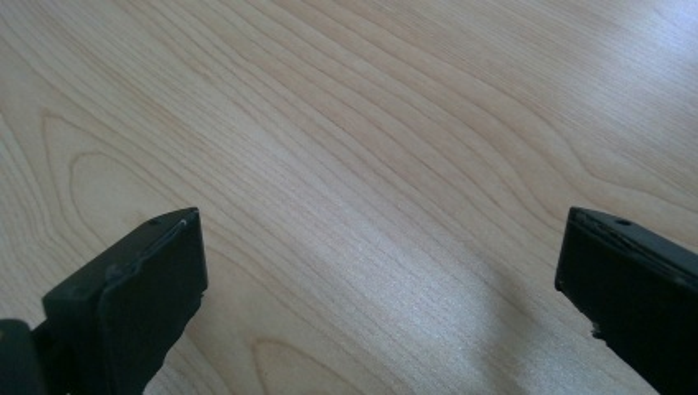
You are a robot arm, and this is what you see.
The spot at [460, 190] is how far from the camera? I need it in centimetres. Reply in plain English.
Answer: I'd say 12.7 cm.
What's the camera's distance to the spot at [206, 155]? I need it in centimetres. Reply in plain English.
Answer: About 13.5 cm from the camera.
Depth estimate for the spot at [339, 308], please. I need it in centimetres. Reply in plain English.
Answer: The camera is 10.8 cm from the spot at [339, 308].
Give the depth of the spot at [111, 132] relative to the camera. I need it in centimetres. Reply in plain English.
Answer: Its depth is about 14.0 cm.
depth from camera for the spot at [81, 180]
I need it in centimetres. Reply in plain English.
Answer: It's about 13.0 cm away.
